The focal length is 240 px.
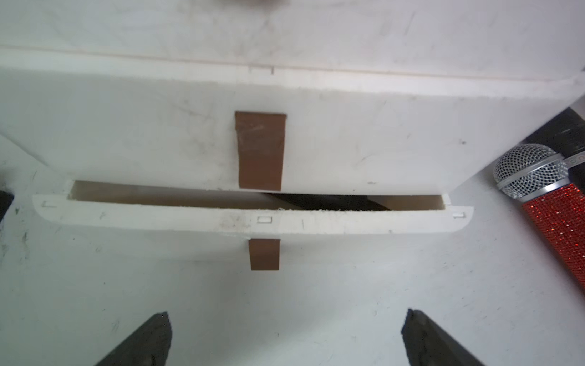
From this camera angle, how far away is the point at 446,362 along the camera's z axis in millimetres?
71

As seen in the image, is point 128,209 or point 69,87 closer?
point 69,87

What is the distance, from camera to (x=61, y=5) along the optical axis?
68 mm

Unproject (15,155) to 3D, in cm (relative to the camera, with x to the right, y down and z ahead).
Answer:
(-26.8, -2.5, 22.8)

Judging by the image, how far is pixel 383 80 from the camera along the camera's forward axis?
0.088 m

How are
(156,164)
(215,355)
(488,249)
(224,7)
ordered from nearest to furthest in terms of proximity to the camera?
(224,7), (156,164), (215,355), (488,249)

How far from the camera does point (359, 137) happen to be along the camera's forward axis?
0.107 metres

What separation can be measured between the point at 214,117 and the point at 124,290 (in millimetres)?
167

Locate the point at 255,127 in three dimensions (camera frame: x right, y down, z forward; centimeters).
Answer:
(-1.5, -2.1, 9.8)

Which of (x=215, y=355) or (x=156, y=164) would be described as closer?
(x=156, y=164)

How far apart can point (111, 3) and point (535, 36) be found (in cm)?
12.9

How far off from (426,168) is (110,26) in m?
0.144

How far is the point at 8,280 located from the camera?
18.0cm

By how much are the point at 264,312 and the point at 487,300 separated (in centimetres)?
18.6

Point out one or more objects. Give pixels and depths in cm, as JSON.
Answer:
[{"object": "scuffed white bottom drawer", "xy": [173, 221], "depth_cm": 13.7}]

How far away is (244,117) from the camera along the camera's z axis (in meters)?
0.095

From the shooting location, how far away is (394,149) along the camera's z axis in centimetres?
11.4

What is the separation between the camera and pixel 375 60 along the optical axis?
0.274 feet
